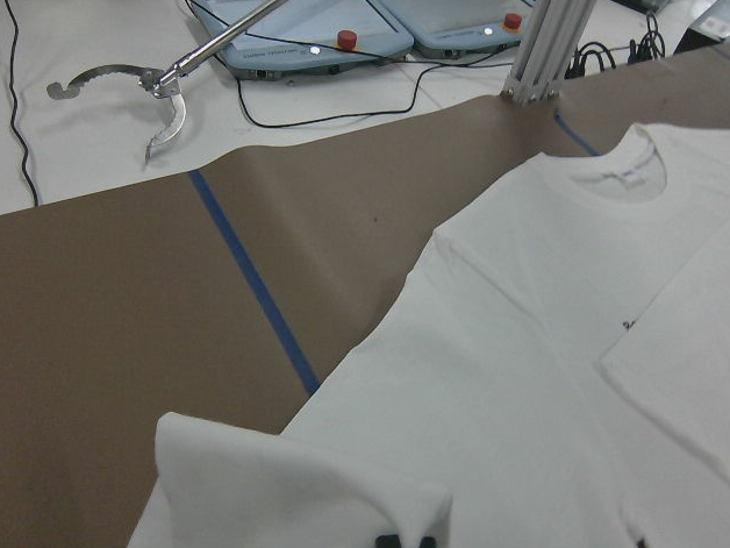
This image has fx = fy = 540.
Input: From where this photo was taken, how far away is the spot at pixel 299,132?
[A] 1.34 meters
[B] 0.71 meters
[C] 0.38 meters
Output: [B] 0.71 meters
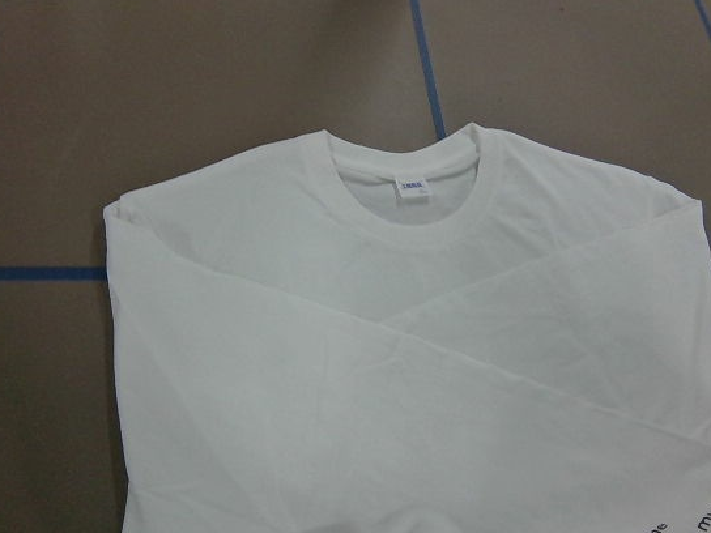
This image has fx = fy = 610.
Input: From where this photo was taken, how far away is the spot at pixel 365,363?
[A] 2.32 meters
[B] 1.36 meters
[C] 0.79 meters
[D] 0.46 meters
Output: [D] 0.46 meters
